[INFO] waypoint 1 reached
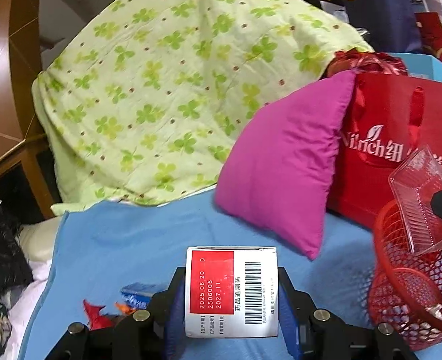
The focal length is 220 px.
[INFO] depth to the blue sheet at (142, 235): 582 mm
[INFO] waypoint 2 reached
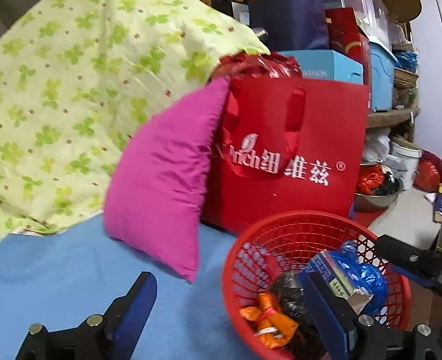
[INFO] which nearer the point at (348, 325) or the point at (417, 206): the point at (348, 325)
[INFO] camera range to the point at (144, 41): 619 mm
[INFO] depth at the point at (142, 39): 619 mm
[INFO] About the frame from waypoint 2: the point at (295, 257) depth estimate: 334 mm
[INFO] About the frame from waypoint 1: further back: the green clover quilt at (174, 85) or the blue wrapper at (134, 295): the green clover quilt
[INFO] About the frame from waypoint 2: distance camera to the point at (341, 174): 310 mm
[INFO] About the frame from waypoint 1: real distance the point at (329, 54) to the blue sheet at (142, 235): 735 mm
